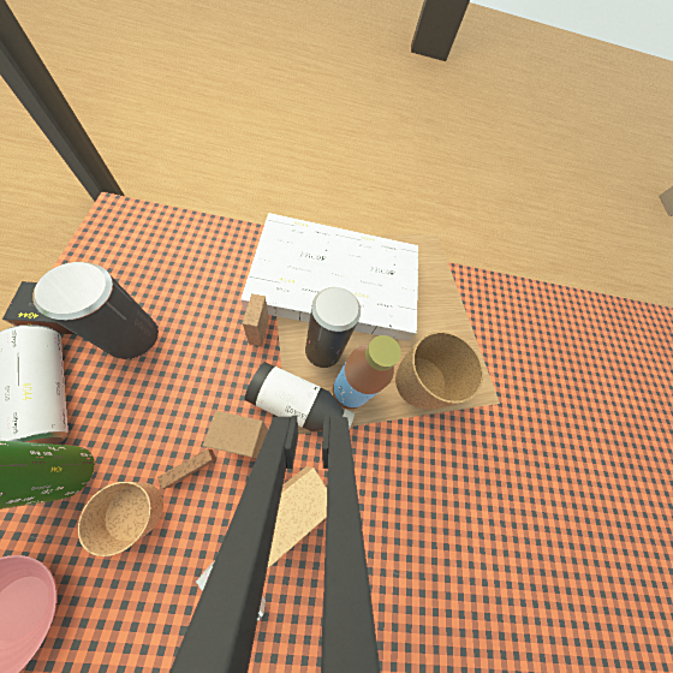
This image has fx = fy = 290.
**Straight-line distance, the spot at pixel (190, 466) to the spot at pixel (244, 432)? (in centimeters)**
12.1

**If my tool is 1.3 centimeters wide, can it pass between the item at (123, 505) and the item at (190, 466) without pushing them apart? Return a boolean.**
False

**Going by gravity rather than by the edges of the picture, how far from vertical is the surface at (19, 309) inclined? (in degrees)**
90

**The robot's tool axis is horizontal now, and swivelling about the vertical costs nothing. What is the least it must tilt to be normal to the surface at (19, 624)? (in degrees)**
90

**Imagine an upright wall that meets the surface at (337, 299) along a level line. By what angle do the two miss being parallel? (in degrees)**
90

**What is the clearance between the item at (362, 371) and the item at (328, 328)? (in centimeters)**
1.7

